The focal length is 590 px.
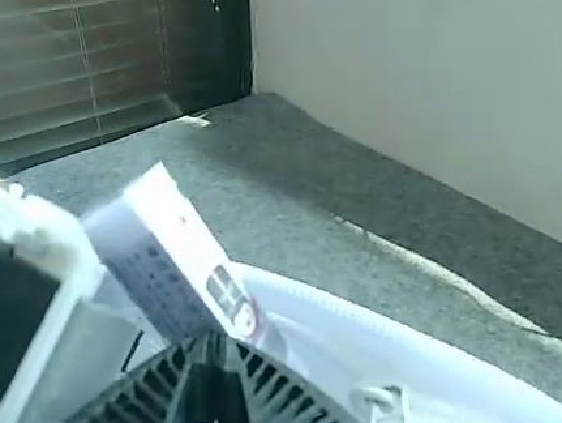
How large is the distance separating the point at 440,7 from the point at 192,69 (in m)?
0.290

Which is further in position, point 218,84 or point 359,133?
point 218,84

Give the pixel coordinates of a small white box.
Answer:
[176, 261]

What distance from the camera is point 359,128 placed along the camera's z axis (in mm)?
560

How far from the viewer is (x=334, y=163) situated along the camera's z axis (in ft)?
1.697

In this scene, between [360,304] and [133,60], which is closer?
[360,304]

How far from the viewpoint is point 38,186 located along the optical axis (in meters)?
0.508

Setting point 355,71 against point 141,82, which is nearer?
point 355,71

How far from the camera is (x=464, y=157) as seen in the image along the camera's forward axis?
0.479 metres

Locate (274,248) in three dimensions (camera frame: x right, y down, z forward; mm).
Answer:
(-5, 27, 430)

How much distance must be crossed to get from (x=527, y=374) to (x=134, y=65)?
462 millimetres

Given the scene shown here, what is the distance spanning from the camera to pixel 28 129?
1.879 feet

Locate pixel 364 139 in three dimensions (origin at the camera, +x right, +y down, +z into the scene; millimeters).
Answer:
(78, -68, 559)

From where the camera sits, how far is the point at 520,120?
0.428 meters

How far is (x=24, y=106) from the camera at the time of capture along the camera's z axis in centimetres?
56.2

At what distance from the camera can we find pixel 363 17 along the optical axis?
1.656ft

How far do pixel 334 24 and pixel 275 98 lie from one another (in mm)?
118

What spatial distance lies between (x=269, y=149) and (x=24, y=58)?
242mm
